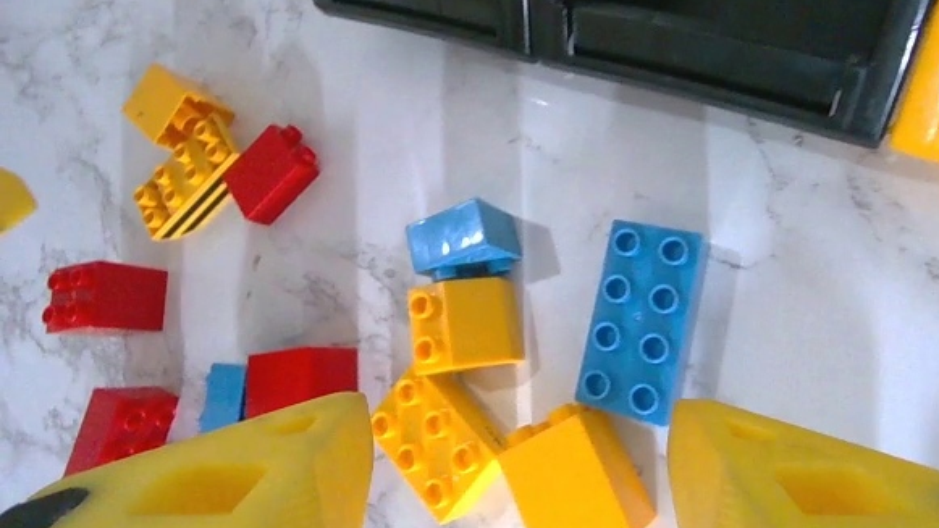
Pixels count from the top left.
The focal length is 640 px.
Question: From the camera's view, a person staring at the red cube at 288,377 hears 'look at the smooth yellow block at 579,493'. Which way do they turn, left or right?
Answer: right

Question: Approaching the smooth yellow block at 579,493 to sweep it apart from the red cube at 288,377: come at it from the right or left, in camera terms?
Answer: left

